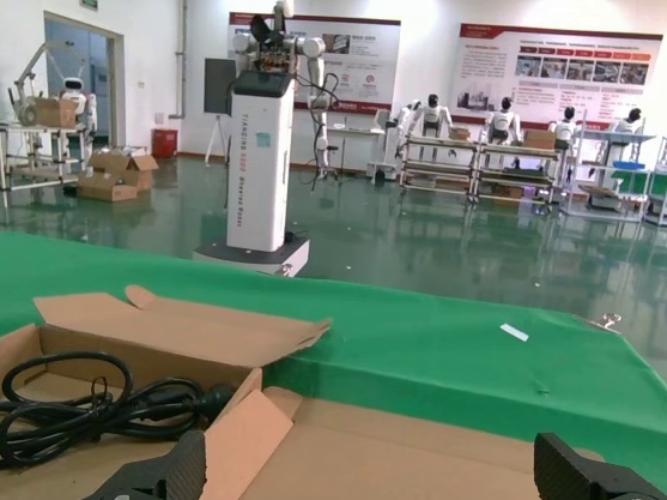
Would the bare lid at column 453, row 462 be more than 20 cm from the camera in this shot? Yes.
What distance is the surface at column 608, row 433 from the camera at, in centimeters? Approximately 45.0 cm.
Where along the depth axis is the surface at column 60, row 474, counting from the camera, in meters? Approximately 0.355 m.
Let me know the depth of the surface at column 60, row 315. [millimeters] Approximately 522 mm.
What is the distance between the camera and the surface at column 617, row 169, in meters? Approximately 5.425 m.
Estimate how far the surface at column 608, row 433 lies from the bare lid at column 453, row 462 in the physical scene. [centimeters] Approximately 17.3 cm.
